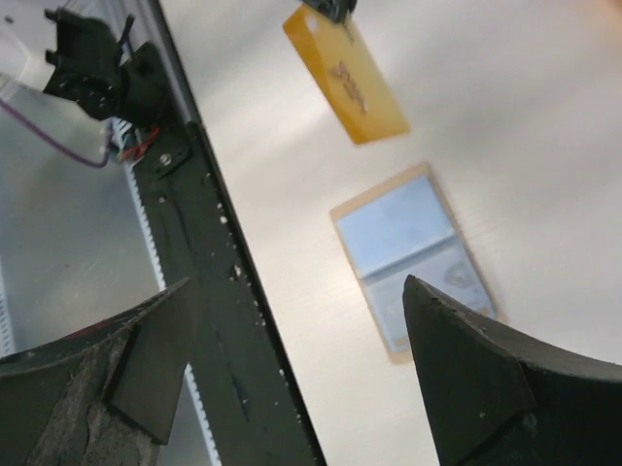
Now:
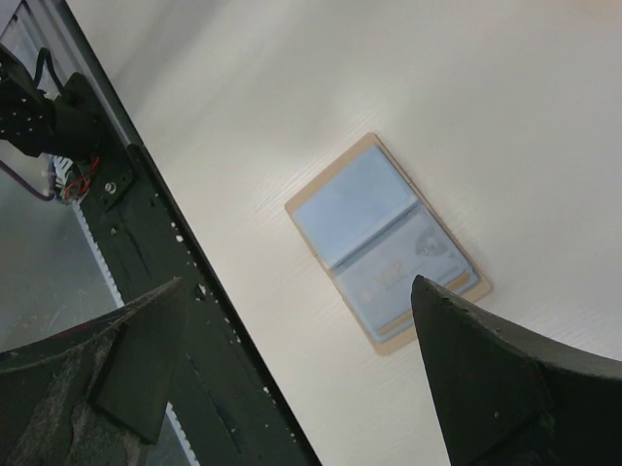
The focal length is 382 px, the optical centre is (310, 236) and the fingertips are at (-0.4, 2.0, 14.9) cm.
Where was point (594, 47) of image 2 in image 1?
out of view
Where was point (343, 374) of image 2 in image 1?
[355, 372]
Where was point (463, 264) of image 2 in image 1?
[484, 299]
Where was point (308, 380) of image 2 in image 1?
[322, 371]
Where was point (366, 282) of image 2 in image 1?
[393, 296]
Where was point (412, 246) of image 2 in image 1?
[442, 274]
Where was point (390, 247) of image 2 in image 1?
[421, 270]
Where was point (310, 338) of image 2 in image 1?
[331, 335]
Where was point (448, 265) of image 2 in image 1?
[471, 297]
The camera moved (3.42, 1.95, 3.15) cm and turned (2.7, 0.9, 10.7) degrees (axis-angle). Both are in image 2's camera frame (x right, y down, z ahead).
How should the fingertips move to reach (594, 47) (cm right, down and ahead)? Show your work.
In image 1: out of view, so can't triangulate
Depth ~ 25.6 cm
Right of the camera ~ 19.3 cm
Down from the camera ~ -12.9 cm
Offset = (right, down, depth) - fingertips = (19.3, -12.9, 25.6) - (-0.4, 2.0, 14.9) = (19.7, -14.9, 10.7) cm
Between the fingers? no
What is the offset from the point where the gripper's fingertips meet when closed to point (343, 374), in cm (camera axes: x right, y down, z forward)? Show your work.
In image 1: (355, 372)
Lens distortion: small
Without the rotation = (355, 372) rotated by (-2.7, -0.9, -10.7) degrees = (376, 382)
Parallax in x = 376 - 343 = 33 px
Pixels from centre = 376 - 310 = 66 px
Depth = (focal length * move right - pixels from centre * move ahead) / parallax = (382 * 3.42 - 66 * 3.15) / 33 = (1306.44 - 207.9) / 33 = 1098.54 / 33 = 33.3 cm
Right of the camera = (x - centre x) * depth / focal length = (343 - 310) * 33.3 / 382 = 2.9 cm
Down from the camera = (y - centre y) * depth / focal length = (374 - 236) * 33.3 / 382 = 12.0 cm
Offset = (right, down, depth) - fingertips = (2.9, 12.0, 33.3) - (-0.4, 2.0, 14.9) = (3.3, 10.0, 18.4) cm
Between the fingers? no
